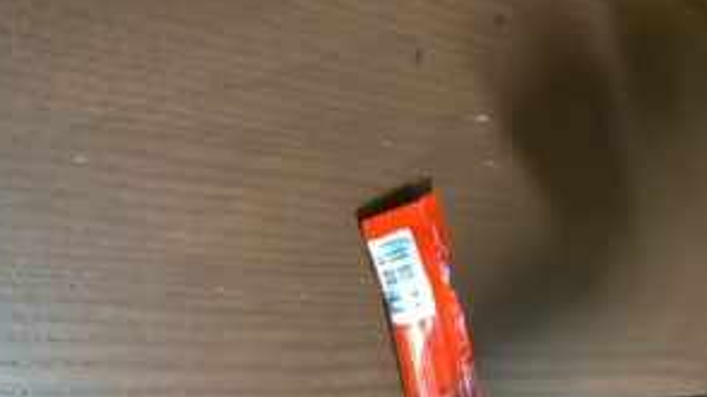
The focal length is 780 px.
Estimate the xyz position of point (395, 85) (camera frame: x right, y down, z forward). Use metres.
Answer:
(0.014, -0.038, 0.265)

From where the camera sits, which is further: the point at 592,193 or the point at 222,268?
the point at 592,193

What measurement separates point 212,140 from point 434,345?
0.384ft

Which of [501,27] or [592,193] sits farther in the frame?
[592,193]

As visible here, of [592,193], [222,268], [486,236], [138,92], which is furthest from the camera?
[592,193]

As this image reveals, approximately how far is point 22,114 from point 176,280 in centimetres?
6.4

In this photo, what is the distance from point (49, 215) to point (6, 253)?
0.048 ft

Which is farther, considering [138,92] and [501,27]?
[501,27]

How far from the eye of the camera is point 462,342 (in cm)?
29.9

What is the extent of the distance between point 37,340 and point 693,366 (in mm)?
331

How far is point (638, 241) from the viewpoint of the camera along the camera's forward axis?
357 mm

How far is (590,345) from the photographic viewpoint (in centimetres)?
35.2

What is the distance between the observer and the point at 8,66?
197mm

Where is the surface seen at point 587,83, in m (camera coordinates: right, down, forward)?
(0.095, -0.046, 0.318)

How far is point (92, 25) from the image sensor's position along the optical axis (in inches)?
8.15

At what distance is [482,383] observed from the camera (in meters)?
0.32

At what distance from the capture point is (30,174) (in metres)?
0.20

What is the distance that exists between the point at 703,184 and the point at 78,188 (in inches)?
11.61

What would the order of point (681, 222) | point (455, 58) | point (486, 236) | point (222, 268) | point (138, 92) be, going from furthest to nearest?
point (681, 222)
point (486, 236)
point (455, 58)
point (222, 268)
point (138, 92)

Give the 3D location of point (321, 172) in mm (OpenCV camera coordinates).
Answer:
(-10, -8, 254)

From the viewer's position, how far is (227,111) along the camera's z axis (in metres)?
0.23

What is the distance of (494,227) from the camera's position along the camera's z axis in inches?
11.93

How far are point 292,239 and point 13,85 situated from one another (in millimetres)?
95
